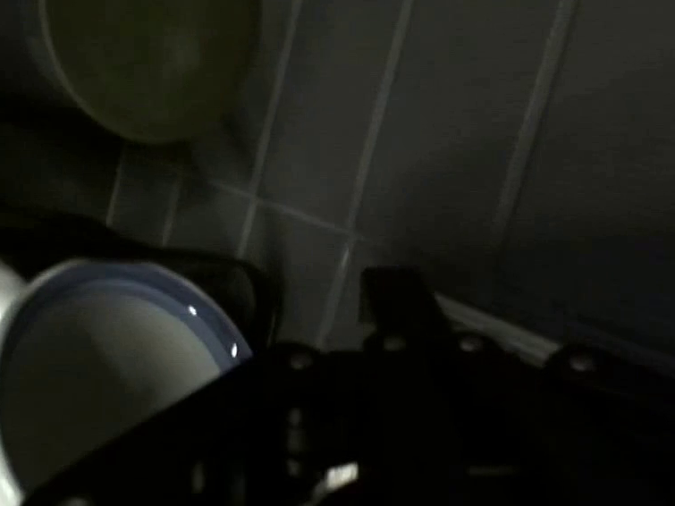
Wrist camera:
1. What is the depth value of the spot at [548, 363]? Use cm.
13.1
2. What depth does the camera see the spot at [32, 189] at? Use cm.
24.9
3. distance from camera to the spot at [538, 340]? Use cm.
16.4
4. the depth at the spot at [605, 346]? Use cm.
15.5
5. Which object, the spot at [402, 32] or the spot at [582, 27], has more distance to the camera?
spot at [402, 32]
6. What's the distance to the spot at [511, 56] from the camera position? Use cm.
17.3
